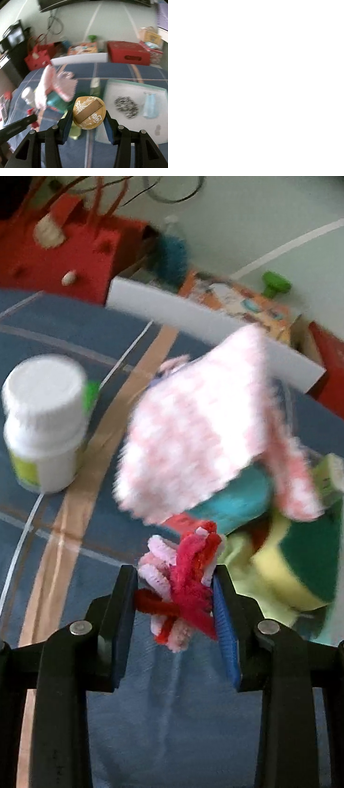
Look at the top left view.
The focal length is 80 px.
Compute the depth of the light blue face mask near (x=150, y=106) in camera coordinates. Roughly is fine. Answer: 19 cm, roughly.
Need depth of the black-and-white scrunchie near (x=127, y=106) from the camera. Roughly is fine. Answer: It's about 21 cm away.
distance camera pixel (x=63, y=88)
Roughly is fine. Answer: It's roughly 22 cm from the lens.
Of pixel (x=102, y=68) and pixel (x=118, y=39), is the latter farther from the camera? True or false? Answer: True.
